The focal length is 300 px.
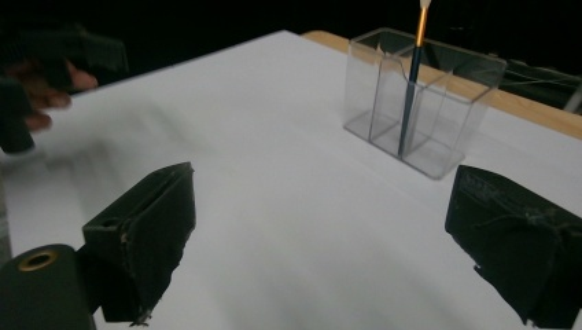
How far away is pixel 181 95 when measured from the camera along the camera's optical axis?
1.434 feet

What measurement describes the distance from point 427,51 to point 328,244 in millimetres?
208

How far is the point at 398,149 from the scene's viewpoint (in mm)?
305

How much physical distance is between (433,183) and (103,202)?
0.318 m

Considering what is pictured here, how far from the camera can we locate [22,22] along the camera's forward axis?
0.824 ft

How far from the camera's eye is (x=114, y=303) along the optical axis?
0.063m

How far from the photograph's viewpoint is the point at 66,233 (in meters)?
0.261

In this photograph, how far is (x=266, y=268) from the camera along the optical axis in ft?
0.745

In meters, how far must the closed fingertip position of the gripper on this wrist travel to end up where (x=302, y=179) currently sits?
0.185

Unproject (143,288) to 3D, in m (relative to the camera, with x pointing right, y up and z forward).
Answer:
(-0.031, -0.026, 0.063)

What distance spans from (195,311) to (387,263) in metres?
0.143

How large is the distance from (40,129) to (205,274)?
232mm

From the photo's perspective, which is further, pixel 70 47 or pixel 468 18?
pixel 468 18

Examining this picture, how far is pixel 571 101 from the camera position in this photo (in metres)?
1.322

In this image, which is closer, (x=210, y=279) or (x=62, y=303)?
(x=62, y=303)

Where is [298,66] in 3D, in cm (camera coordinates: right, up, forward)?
(1.3, 16.1, 49.3)

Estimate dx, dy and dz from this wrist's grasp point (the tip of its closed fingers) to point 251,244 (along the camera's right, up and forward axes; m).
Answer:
(-0.040, -0.058, 0.132)

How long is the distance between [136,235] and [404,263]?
0.211 metres

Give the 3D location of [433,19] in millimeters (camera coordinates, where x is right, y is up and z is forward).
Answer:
(649, 657, 1348)

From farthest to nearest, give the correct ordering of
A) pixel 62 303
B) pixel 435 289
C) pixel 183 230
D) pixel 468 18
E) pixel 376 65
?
pixel 468 18, pixel 376 65, pixel 435 289, pixel 183 230, pixel 62 303

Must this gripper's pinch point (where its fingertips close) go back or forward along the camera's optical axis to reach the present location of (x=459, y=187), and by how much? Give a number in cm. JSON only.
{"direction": "back", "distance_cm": 3.0}

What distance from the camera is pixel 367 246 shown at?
23.8 centimetres

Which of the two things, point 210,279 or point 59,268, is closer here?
point 59,268

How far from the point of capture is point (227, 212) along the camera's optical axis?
27.0 centimetres

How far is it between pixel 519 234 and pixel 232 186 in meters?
0.253

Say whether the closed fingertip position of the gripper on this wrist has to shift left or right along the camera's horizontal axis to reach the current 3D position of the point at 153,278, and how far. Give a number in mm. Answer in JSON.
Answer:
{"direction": "left", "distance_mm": 40}

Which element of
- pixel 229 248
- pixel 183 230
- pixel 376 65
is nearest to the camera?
pixel 183 230
